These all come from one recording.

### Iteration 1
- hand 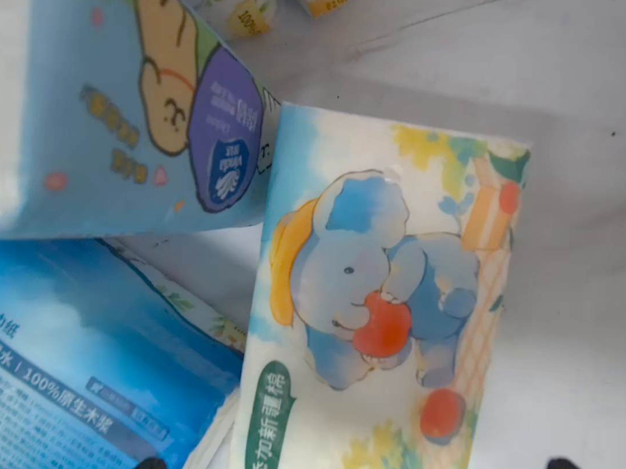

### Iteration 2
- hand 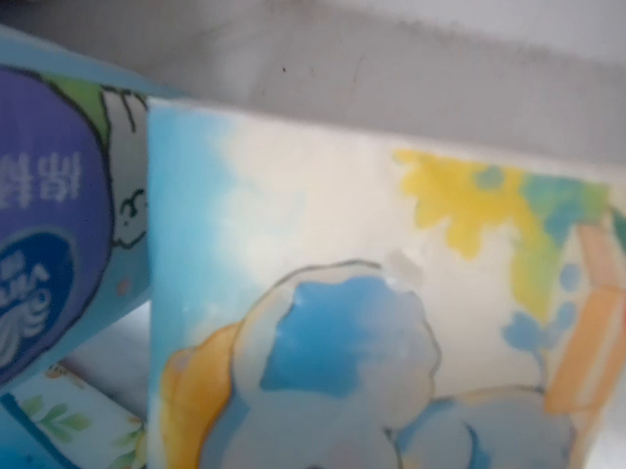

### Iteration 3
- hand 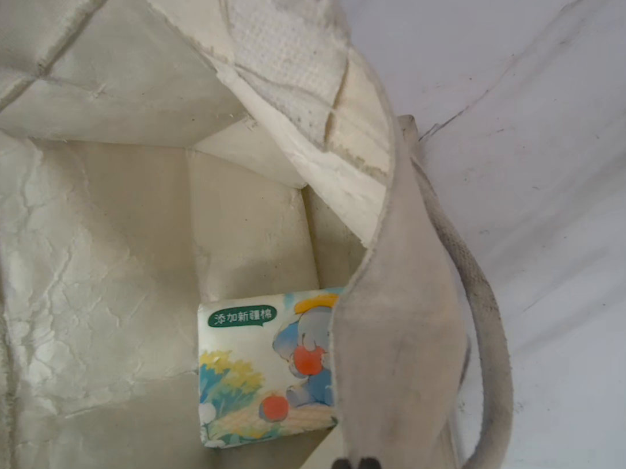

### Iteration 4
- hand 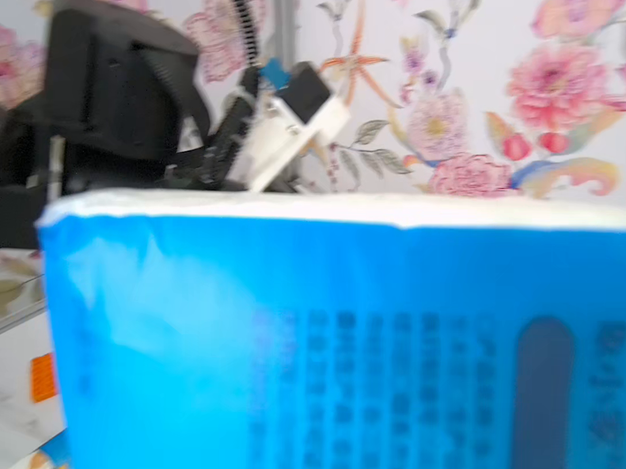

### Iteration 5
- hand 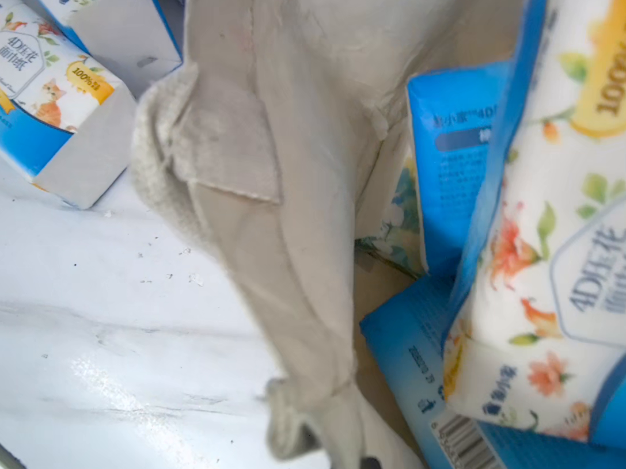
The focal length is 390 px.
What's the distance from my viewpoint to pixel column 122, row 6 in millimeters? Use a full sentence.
The range from the camera to pixel column 122, row 6 is 305 millimetres.

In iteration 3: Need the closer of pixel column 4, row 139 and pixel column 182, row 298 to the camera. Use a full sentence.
Between pixel column 4, row 139 and pixel column 182, row 298, the one closer to the camera is pixel column 4, row 139.

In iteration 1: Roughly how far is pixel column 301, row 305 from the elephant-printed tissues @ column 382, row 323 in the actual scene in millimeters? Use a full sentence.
The segment joining pixel column 301, row 305 and the elephant-printed tissues @ column 382, row 323 has a length of 28 millimetres.

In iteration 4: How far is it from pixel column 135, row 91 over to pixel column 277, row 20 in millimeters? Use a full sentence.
Between pixel column 135, row 91 and pixel column 277, row 20, the distance is 641 millimetres.

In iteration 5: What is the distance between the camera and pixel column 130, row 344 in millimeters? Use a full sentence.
Pixel column 130, row 344 lies at roughly 321 millimetres from the camera.

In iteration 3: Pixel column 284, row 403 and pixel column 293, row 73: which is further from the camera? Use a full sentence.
Comparing how far pixel column 284, row 403 and pixel column 293, row 73 are from the camera, the farther is pixel column 284, row 403.

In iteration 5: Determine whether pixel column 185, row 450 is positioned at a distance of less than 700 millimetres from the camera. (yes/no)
yes

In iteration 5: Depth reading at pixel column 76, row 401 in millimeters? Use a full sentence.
The distance between the lens and pixel column 76, row 401 is 313 millimetres.

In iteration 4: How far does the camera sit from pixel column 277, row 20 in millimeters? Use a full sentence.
In camera coordinates, pixel column 277, row 20 has a depth of 761 millimetres.

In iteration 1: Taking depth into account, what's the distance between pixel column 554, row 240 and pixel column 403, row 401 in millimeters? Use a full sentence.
Pixel column 403, row 401 lies at a distance from pixel column 554, row 240 of about 106 millimetres.

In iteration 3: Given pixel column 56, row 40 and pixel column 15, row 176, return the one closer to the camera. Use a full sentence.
Of the two, pixel column 56, row 40 and pixel column 15, row 176, the one nearest the camera is pixel column 56, row 40.

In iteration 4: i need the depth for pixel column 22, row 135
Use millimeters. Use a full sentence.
Measured from the camera, pixel column 22, row 135 is 229 millimetres away.

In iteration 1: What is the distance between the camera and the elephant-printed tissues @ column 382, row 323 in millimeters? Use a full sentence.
Looking through the camera, the elephant-printed tissues @ column 382, row 323 are about 128 millimetres away.

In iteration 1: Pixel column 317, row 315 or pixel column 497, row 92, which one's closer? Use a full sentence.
From the camera's viewpoint, the closer of pixel column 497, row 92 and pixel column 317, row 315 is pixel column 317, row 315.

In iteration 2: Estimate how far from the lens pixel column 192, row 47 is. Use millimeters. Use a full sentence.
The depth of pixel column 192, row 47 is 117 millimetres.

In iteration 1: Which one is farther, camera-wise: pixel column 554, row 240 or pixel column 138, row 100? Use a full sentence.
Between pixel column 554, row 240 and pixel column 138, row 100, the one lying at greater depth is pixel column 554, row 240.

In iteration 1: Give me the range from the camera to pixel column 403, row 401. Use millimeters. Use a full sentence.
The depth at pixel column 403, row 401 is 126 millimetres.

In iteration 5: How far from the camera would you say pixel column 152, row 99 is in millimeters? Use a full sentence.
The picture puts pixel column 152, row 99 at a depth of 98 millimetres.

